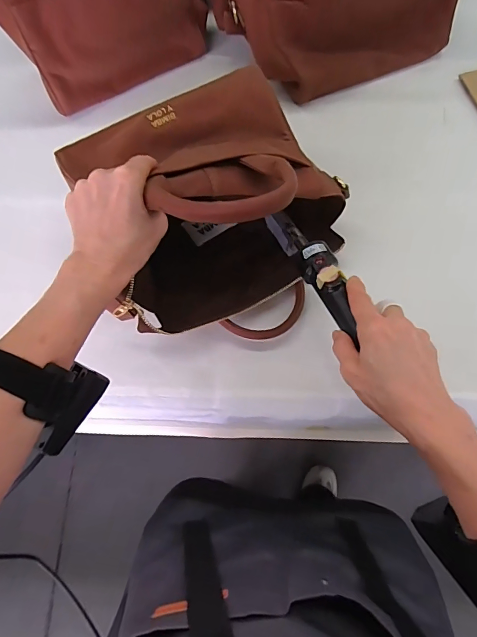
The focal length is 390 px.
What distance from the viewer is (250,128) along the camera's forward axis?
1.365ft

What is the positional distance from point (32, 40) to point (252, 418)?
53.3 centimetres

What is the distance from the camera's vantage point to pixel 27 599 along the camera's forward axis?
1276 millimetres

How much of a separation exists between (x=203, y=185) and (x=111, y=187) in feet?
0.275

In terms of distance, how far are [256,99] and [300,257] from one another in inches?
6.81

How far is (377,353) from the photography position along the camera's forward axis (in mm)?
294

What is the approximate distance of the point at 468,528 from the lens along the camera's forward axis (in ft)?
0.819

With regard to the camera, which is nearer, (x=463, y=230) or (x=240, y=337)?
(x=240, y=337)

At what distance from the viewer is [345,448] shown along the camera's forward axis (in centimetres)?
114.6

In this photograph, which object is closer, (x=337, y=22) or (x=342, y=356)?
(x=342, y=356)

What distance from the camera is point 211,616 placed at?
324 mm

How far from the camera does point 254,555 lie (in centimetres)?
43.9

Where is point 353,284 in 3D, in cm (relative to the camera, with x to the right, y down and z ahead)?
(10.7, -3.2, 36.7)

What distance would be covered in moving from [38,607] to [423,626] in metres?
1.373

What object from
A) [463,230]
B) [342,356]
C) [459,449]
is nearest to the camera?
[459,449]

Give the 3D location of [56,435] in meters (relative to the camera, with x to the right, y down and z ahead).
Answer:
(-0.139, 0.089, 0.301)

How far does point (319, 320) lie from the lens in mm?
441

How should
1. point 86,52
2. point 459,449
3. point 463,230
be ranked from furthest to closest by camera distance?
1. point 86,52
2. point 463,230
3. point 459,449

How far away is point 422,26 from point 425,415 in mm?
548

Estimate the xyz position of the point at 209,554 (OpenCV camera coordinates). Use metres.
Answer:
(-0.034, 0.275, 0.459)

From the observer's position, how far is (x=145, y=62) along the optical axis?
1.942 feet

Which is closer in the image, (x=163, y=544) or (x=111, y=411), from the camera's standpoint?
(x=111, y=411)

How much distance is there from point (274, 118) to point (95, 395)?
32.6 cm
